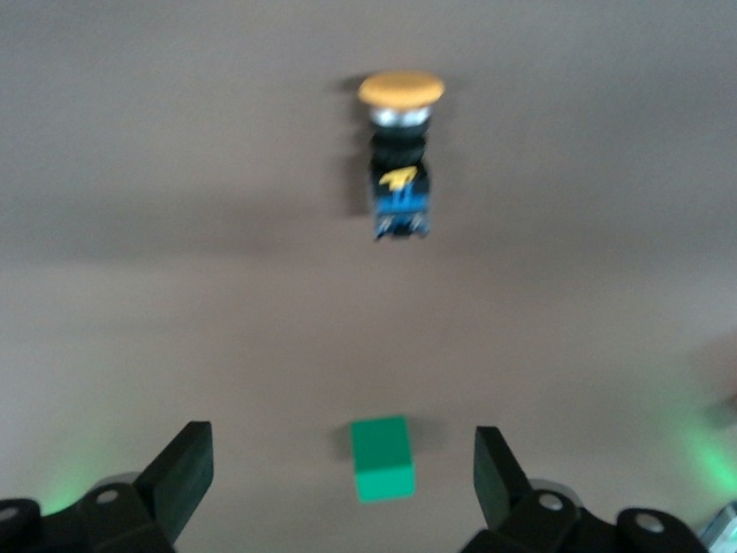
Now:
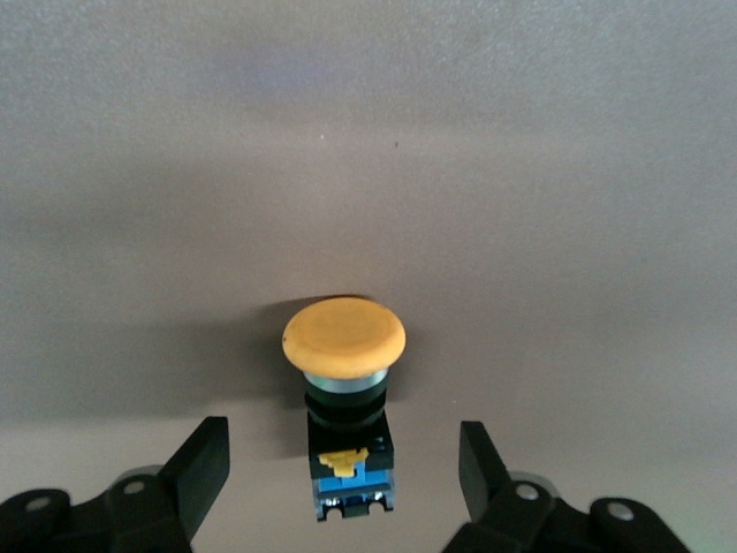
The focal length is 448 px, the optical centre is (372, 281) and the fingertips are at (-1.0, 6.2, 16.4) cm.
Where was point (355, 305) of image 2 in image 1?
[410, 71]
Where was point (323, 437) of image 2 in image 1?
[381, 170]
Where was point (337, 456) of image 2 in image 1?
[393, 172]
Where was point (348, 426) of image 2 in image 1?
[399, 159]
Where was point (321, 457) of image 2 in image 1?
[381, 178]
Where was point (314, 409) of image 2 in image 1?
[377, 145]
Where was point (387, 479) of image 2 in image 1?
[425, 204]
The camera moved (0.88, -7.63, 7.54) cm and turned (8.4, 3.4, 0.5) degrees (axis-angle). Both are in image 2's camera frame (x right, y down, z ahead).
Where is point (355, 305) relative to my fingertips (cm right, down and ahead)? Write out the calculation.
Same point in image 1: (410, 71)
Lens distortion: small
Without the rotation = (410, 71) rotated by (-8.4, -3.4, -0.5) degrees = (380, 147)
Parallax in y = 147 - 305 = -158 px
Pixels from centre = 147 - 281 = -134 px
Depth = (focal length · move down - pixels from centre · move ahead) / parallax = (448 · (-7.63) - (-134) · 7.54) / (-158) = (-3418.24 - (-1010.36)) / (-158) = -2407.88 / (-158) = 15.2 cm
Right of the camera = (x - centre x) · depth / focal length = (355 - 372) · 15.2 / 448 = -0.6 cm
Down from the camera = (y - centre y) · depth / focal length = (305 - 281) · 15.2 / 448 = 0.8 cm
Offset = (right, down, depth) - fingertips = (-0.6, 0.8, 15.2) - (-1.0, 6.2, 16.4) = (0.4, -5.4, -1.2) cm
Between the fingers? no
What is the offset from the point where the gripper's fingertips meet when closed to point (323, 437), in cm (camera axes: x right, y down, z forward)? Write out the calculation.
Same point in image 1: (381, 170)
Lens distortion: small
Without the rotation = (381, 170) rotated by (-8.4, -3.4, -0.5) degrees = (354, 238)
Parallax in y = 238 - 437 = -199 px
Pixels from centre = 238 - 281 = -43 px
Depth = (focal length · move down - pixels from centre · move ahead) / parallax = (448 · (-7.63) - (-43) · 7.54) / (-199) = (-3418.24 - (-324.22)) / (-199) = -3094.02 / (-199) = 15.5 cm
Right of the camera = (x - centre x) · depth / focal length = (323 - 372) · 15.5 / 448 = -1.7 cm
Down from the camera = (y - centre y) · depth / focal length = (437 - 281) · 15.5 / 448 = 5.4 cm
Offset = (right, down, depth) - fingertips = (-1.7, 5.4, 15.5) - (-1.0, 6.2, 16.4) = (-0.7, -0.8, -0.9) cm
Between the fingers? yes
